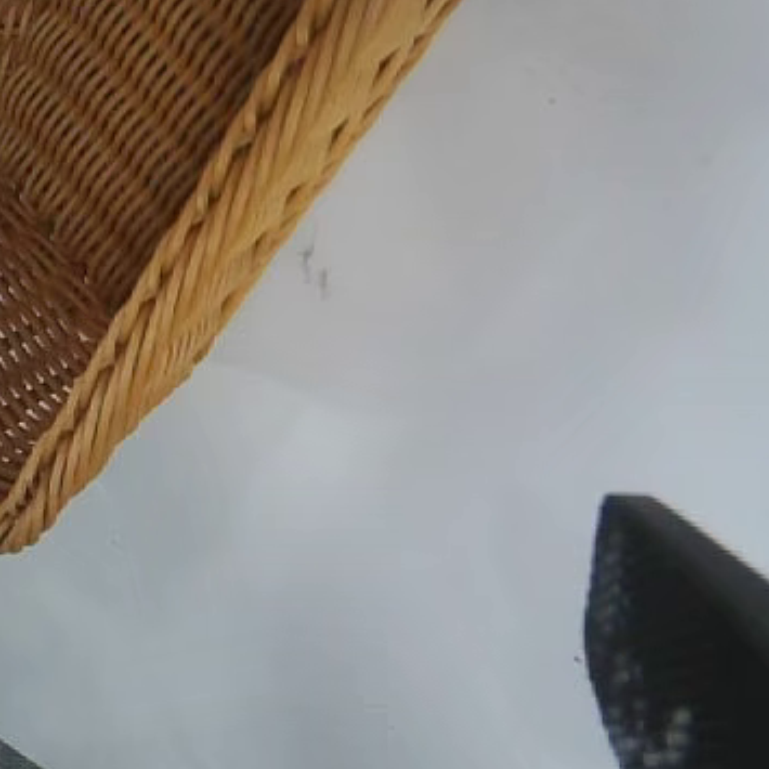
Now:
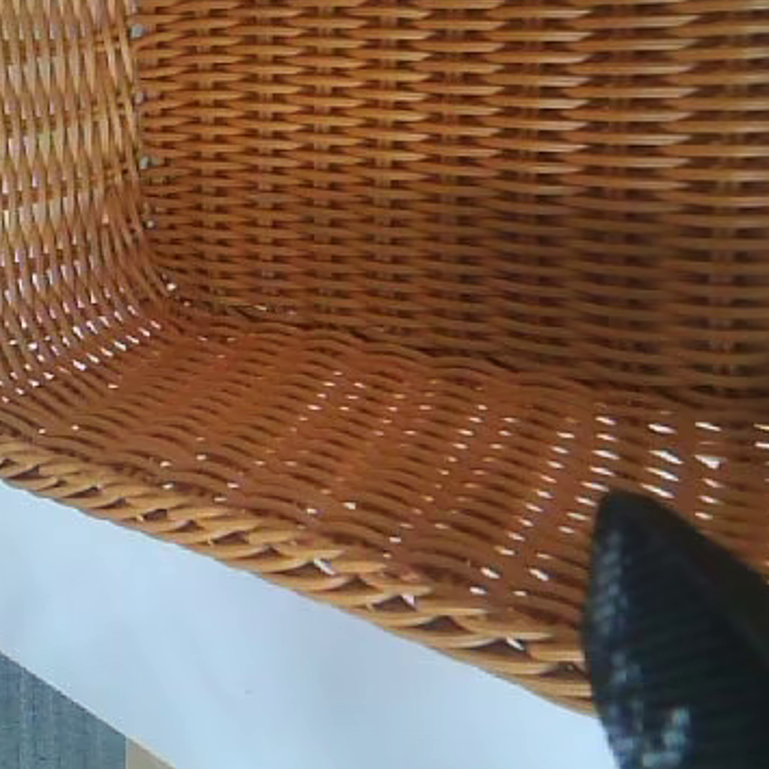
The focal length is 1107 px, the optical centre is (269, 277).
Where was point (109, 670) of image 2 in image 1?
[86, 737]
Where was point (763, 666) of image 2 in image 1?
on the gripper
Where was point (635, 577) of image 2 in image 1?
on the gripper
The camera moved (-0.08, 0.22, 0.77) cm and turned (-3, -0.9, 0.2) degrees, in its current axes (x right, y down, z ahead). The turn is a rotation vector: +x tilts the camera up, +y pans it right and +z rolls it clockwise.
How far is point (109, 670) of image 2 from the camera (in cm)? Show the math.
Match in image 1: (86, 737)
Lens distortion: small
Corrected for the turn = (86, 737) rotated by (3, 0.9, -0.2) degrees = (109, 670)
Shift in x = 109 - 109 = 0 px, too small to triangulate
Depth by eye ≈ 43.8 cm
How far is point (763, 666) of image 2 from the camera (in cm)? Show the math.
Match in image 1: it moves with the camera, so can't triangulate
Depth by eye ≈ 8.6 cm
